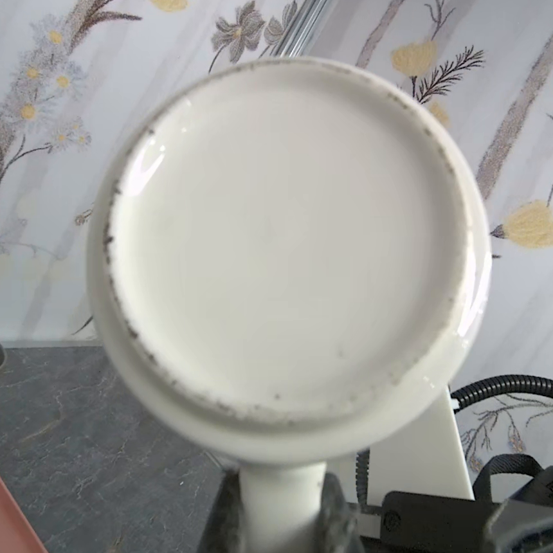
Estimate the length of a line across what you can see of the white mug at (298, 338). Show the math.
True size ≈ 7.0 cm
Edges: (92, 216), (421, 411)
Size in pixels = √((421 − 92)² + (411 − 216)²) = 382 px
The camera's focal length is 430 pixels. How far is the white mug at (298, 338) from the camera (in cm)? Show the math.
Distance = focal length × true size ÷ size in pixels = 430 × 7.0 ÷ 382 = 7.9 cm
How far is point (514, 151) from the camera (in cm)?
68.0
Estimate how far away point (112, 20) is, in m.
0.609
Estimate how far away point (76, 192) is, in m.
0.692
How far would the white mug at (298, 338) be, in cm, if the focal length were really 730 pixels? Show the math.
Distance = focal length × true size ÷ size in pixels = 730 × 7.0 ÷ 382 = 13.4 cm
